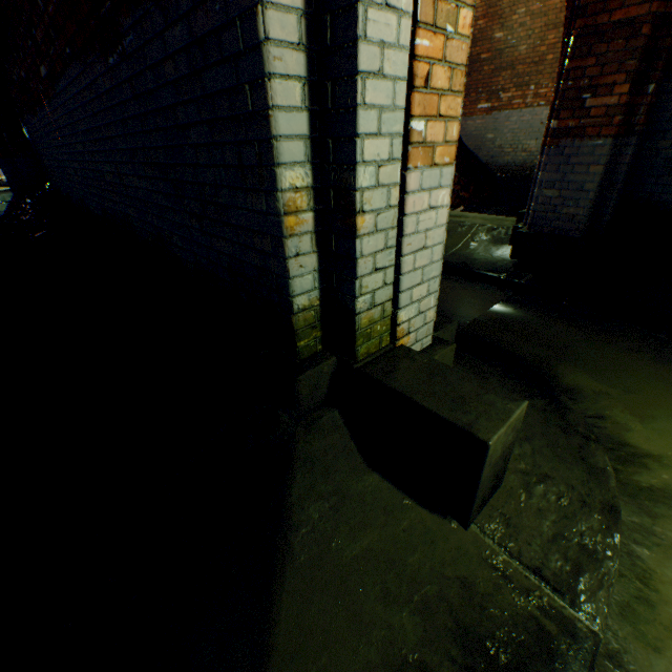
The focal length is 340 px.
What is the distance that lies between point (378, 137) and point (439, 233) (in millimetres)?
633

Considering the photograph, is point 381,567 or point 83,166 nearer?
point 381,567

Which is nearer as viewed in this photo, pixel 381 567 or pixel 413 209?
pixel 381 567

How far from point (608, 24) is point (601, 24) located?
0.07m

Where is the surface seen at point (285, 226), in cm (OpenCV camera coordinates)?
(-22, -46, 142)

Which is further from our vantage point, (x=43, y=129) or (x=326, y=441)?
(x=43, y=129)

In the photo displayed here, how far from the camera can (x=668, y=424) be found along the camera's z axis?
2.25 metres

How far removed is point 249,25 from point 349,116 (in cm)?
43

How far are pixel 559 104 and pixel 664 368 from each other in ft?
10.4

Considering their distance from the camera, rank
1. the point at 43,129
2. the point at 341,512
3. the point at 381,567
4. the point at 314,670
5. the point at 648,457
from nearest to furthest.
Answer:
the point at 314,670 < the point at 381,567 < the point at 341,512 < the point at 648,457 < the point at 43,129

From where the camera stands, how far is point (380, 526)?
4.86 feet

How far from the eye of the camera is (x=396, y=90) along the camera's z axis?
4.21ft

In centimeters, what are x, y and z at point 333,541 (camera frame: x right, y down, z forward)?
(-1, 86, 140)

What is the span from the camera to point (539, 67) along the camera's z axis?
27.0 ft

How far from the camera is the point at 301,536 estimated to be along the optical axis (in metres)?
1.39

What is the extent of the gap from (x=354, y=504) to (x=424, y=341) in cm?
102

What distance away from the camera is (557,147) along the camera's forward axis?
160 inches

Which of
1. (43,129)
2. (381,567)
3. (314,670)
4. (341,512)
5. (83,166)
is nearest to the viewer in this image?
(314,670)

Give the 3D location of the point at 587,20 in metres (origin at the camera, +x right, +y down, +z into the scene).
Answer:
(2.61, -3.28, 3.49)

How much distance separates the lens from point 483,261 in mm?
4879

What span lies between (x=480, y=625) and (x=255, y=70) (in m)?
2.17

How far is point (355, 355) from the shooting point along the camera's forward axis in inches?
68.1

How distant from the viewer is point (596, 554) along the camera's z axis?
1446 mm
